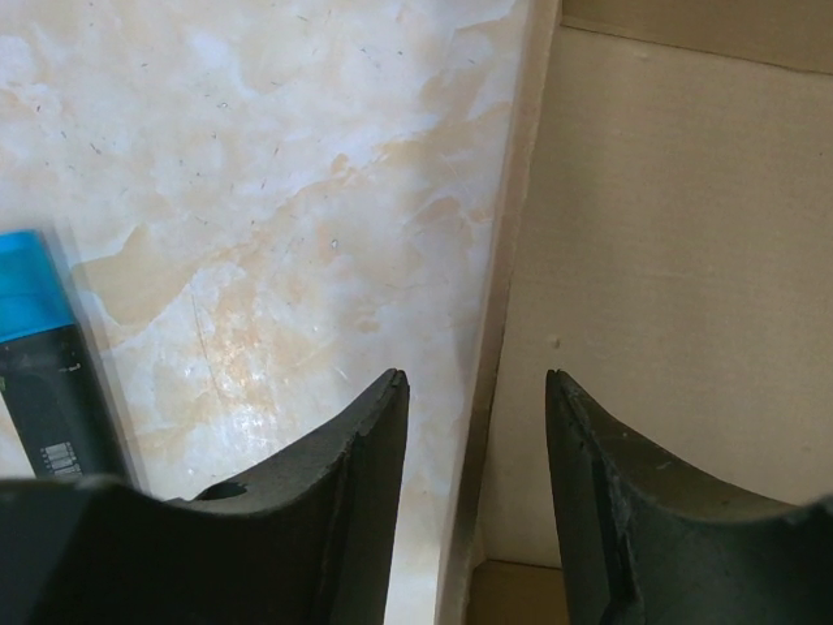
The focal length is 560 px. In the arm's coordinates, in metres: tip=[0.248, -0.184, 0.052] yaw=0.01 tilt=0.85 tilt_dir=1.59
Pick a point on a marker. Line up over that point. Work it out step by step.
Marker: pixel (34, 345)
Going straight down, the gripper lands at: (476, 368)
Error right in the image ≈ -0.136 m
Error up in the image ≈ 0.009 m
Image right, in the arm's axes = (cos(yaw), sin(yaw)) = (cos(0.01), sin(0.01)) = (1.000, 0.010)
Image up, in the arm's axes = (-sin(yaw), cos(yaw)) = (-0.010, 1.000)
Move = error right × image right + error up × image up = -0.136 × (1.000, 0.010) + 0.009 × (-0.010, 1.000) = (-0.136, 0.008) m
Target = tip + move = (0.248, -0.184) + (-0.136, 0.008) = (0.112, -0.176) m
Length of the move = √((-0.136)² + 0.008²) = 0.136 m
Already lined up (within 0.02 m)? 0.136 ≥ 0.02, so no
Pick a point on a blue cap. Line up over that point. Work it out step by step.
Blue cap: pixel (4, 266)
Going straight down, the gripper lands at: (476, 368)
Error right in the image ≈ -0.145 m
Error up in the image ≈ 0.033 m
Image right, in the arm's axes = (cos(yaw), sin(yaw)) = (cos(0.01), sin(0.01)) = (1.000, 0.010)
Image up, in the arm's axes = (-sin(yaw), cos(yaw)) = (-0.010, 1.000)
Move = error right × image right + error up × image up = -0.145 × (1.000, 0.010) + 0.033 × (-0.010, 1.000) = (-0.145, 0.032) m
Target = tip + move = (0.248, -0.184) + (-0.145, 0.032) = (0.103, -0.152) m
Length of the move = √((-0.145)² + 0.032²) = 0.148 m
Already lined up (within 0.02 m)? 0.148 ≥ 0.02, so no
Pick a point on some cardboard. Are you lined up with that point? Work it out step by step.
Cardboard: pixel (767, 272)
Going straight down, the gripper lands at: (476, 368)
Error right in the image ≈ 0.097 m
Error up in the image ≈ 0.033 m
Image right, in the arm's axes = (cos(yaw), sin(yaw)) = (cos(0.01), sin(0.01)) = (1.000, 0.010)
Image up, in the arm's axes = (-sin(yaw), cos(yaw)) = (-0.010, 1.000)
Move = error right × image right + error up × image up = 0.097 × (1.000, 0.010) + 0.033 × (-0.010, 1.000) = (0.097, 0.034) m
Target = tip + move = (0.248, -0.184) + (0.097, 0.034) = (0.345, -0.150) m
Length of the move = √(0.097² + 0.034²) = 0.103 m
Lined up (within 0.02 m)? 0.103 ≥ 0.02, so no
